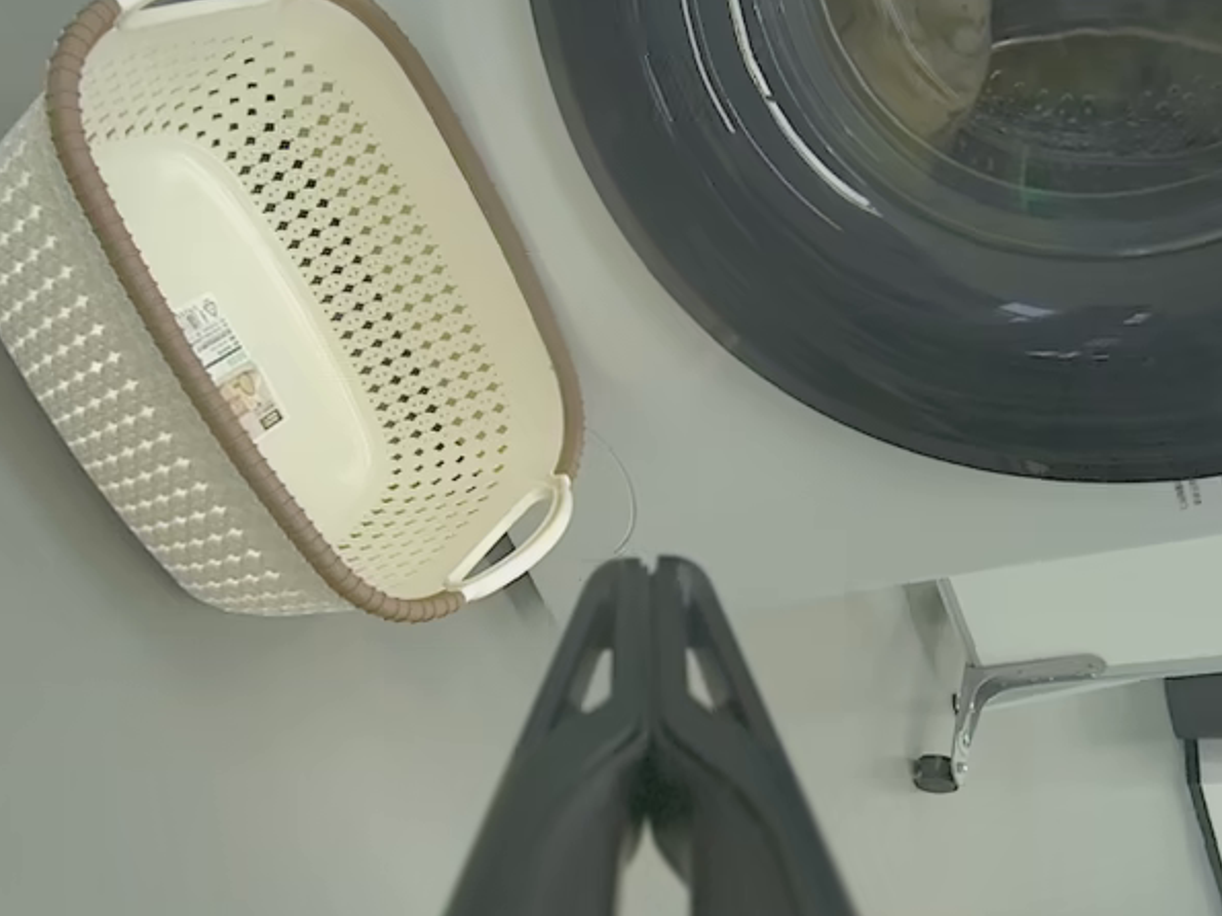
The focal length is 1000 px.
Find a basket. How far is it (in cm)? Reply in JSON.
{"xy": [249, 268], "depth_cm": 56.5}
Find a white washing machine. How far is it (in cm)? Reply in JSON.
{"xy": [1198, 130], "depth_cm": 41.5}
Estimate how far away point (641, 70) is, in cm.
44.9
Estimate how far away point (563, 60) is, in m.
0.457
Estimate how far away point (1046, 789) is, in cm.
179.2
